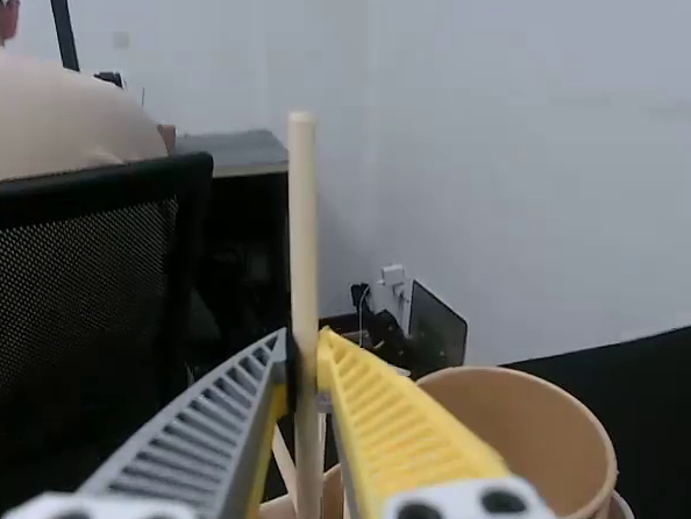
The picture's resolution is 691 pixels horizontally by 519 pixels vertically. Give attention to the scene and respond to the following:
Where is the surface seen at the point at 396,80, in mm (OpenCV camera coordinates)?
(151, -535, 1584)

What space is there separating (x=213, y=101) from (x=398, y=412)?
199.0cm

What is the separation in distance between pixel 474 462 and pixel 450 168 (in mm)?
1385

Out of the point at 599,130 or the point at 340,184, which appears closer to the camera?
the point at 599,130

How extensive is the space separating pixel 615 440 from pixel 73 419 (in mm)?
527

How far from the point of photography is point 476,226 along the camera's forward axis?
137.1 cm

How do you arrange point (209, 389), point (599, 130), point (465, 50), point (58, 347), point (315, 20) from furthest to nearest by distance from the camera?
1. point (315, 20)
2. point (465, 50)
3. point (599, 130)
4. point (58, 347)
5. point (209, 389)

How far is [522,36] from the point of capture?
1.083 meters

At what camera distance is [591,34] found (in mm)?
936

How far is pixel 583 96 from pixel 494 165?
0.295 metres

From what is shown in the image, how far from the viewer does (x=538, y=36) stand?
104.7 cm

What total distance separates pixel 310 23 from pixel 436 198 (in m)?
0.802

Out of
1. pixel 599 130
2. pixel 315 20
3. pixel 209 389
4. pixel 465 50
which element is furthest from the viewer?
pixel 315 20

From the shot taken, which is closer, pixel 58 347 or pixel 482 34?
pixel 58 347

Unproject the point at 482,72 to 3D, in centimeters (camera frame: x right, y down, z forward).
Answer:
(31.4, -42.9, 122.3)

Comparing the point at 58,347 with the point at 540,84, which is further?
the point at 540,84

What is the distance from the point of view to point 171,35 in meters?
1.870

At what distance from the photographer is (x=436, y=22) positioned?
1.346 metres

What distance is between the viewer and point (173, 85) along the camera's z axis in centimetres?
192.0

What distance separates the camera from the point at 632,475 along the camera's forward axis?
451 mm

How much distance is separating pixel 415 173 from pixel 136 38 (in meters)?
1.142

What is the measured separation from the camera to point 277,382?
0.383 ft

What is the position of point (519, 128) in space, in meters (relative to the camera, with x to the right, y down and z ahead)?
(0.374, -0.282, 1.151)
